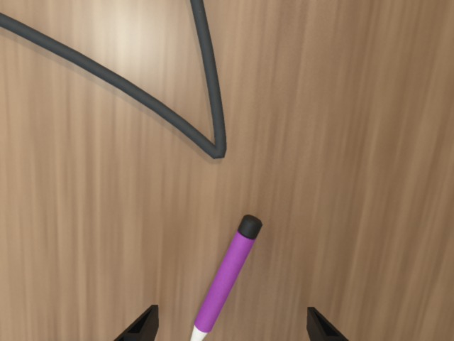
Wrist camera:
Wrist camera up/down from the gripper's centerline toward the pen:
Up.
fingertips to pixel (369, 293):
Right by 2.9 in; up by 0.4 in; forward by 0.2 in.
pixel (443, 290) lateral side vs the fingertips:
Right.
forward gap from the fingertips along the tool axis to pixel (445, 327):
0.3 in.
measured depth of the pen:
6.0 in.
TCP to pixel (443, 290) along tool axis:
0.3 in.
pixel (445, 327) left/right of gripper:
Right.
